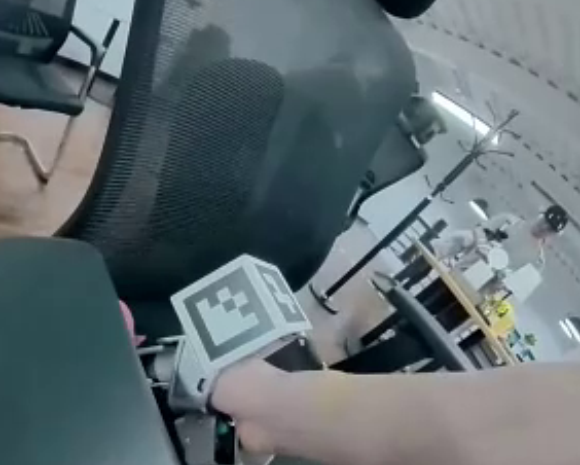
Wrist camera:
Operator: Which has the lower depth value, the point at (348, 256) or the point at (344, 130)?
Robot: That's the point at (344, 130).
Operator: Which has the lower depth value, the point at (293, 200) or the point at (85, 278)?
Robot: That's the point at (85, 278).
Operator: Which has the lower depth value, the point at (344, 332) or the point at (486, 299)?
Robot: That's the point at (486, 299).
